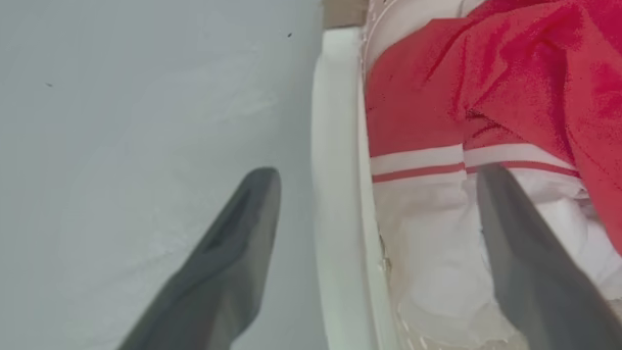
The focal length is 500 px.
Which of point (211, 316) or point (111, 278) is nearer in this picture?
point (211, 316)

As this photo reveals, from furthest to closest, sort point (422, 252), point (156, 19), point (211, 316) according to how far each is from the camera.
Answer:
point (156, 19) > point (422, 252) > point (211, 316)

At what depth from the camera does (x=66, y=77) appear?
30.6 cm

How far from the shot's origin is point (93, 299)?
0.318m

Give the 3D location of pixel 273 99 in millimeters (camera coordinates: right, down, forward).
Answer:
(-21, -44, 295)

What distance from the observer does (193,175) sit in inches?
12.02

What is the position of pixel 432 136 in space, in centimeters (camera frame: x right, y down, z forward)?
(6.2, -2.0, 24.8)

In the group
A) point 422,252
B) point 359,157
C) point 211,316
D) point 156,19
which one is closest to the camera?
point 211,316

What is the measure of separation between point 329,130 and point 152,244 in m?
0.206

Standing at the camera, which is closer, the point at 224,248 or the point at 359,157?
the point at 224,248

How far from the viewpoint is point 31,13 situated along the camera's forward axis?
0.302 meters

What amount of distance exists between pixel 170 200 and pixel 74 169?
5.7 cm

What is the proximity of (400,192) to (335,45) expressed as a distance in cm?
12.7

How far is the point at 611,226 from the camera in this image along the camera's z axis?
0.228m

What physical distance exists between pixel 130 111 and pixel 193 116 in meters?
0.036

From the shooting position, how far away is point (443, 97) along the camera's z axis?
24.6cm

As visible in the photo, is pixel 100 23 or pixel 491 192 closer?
pixel 491 192

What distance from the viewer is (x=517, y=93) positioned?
0.232 m

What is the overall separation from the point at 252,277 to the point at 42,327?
0.283 metres

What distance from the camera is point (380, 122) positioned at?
0.259 metres

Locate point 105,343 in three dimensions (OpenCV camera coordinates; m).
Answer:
(-0.116, 0.096, 0.312)

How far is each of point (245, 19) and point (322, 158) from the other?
0.593 feet

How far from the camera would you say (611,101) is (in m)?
0.213
